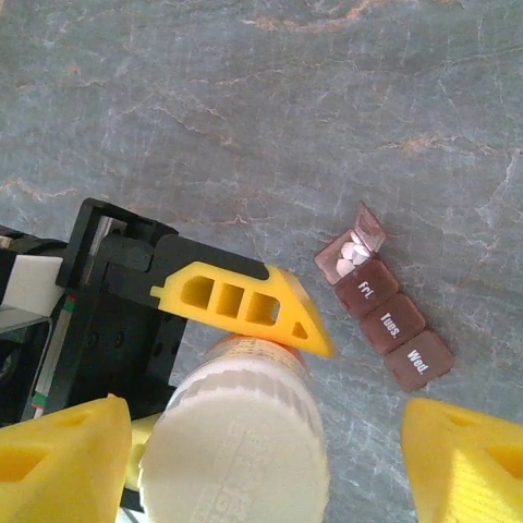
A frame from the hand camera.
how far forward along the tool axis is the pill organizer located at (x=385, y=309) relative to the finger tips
172 mm

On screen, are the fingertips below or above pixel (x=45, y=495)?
above

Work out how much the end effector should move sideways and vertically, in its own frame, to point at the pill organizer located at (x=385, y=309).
80 mm to the right; 83 mm down

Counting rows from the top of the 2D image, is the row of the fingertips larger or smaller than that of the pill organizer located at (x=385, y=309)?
larger

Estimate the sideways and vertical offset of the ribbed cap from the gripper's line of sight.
7 mm to the left; 3 mm down

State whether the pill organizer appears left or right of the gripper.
right

